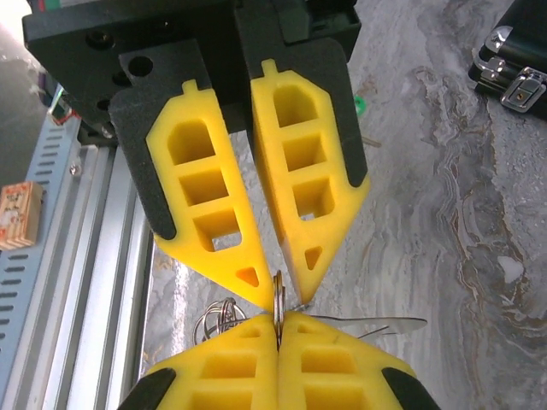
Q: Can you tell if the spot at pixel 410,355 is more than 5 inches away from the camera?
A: yes
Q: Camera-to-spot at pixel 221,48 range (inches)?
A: 3.9
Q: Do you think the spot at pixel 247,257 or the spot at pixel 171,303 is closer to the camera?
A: spot at pixel 247,257
